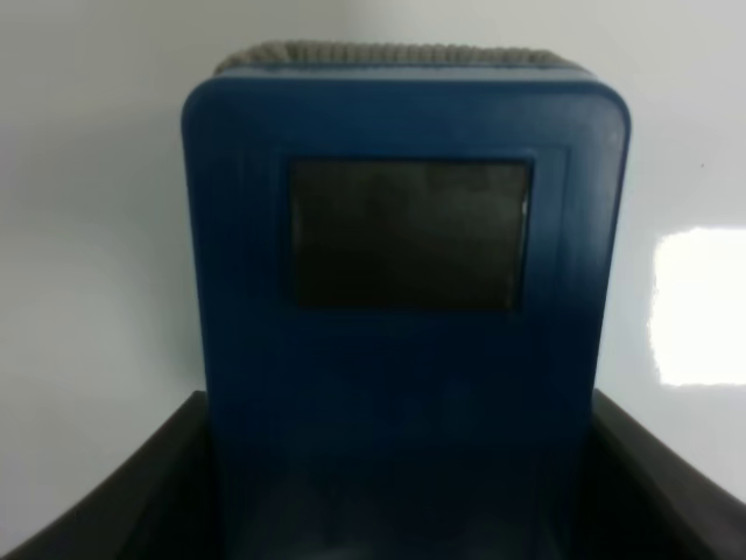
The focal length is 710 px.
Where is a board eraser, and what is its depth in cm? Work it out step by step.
Location: (402, 303)
Edge pixels: (199, 301), (604, 301)
Size in pixels = 604 − 199 = 405 px
Real size ≈ 5.3 cm
Depth = focal length × real size ÷ size in pixels = 710 × 5.3 ÷ 405 = 9.3 cm
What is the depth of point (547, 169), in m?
0.088
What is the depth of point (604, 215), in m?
0.090
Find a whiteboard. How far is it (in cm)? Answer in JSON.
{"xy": [94, 175], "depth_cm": 17.8}
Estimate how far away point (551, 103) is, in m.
0.085
